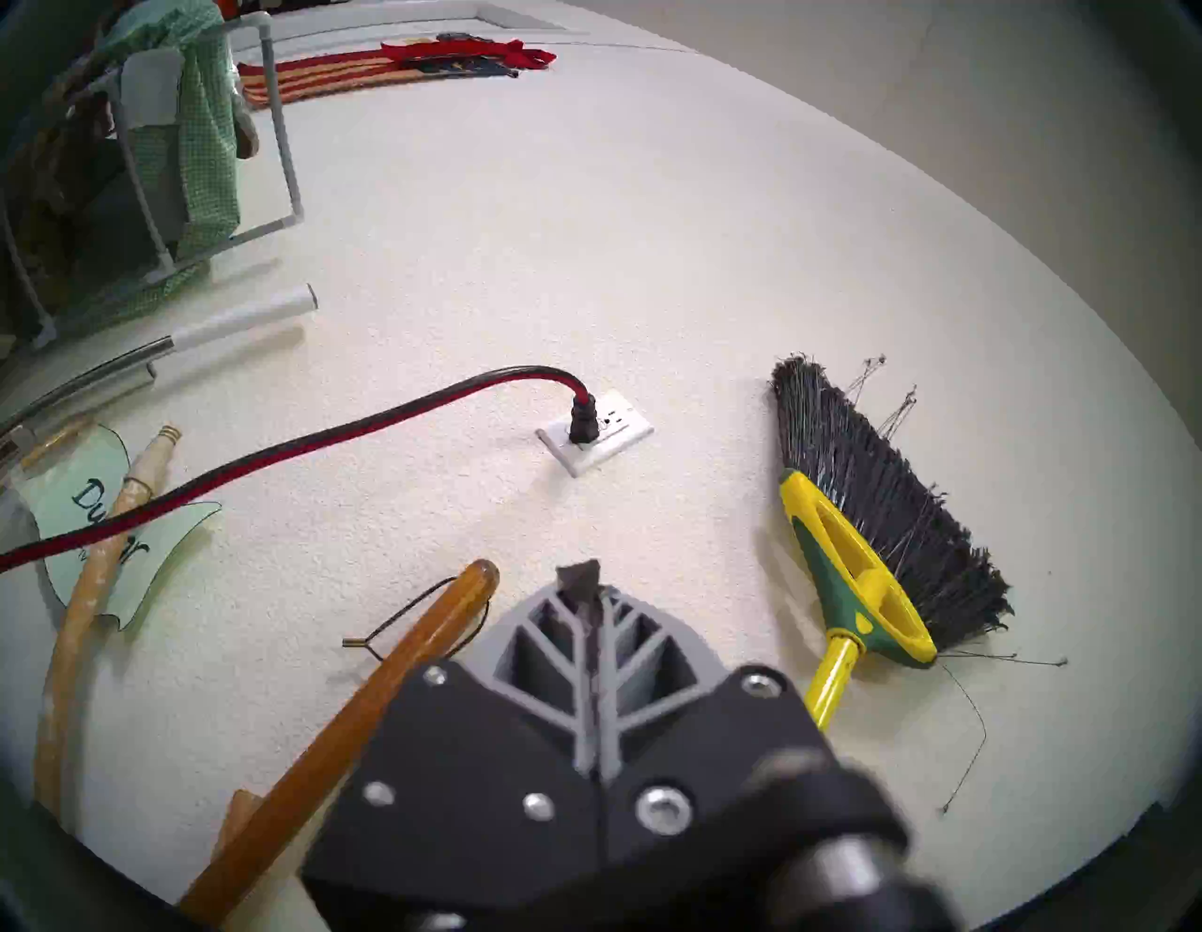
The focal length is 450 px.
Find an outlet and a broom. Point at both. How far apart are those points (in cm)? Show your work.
Outlet: pixel (620, 422), depth: about 48.9 cm
Broom: pixel (903, 584), depth: about 40.5 cm
Gap in the image plane: about 31.1 cm
Depth gap = 48.9 - 40.5 = 8.4 cm
Total distance = sqrt(gap in the image plane^2 + depth gap^2) = sqrt(31.1^2 + 8.4^2) = 32.2 cm
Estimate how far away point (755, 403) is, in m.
0.557
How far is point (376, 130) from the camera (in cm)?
80.3
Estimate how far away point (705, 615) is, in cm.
39.4
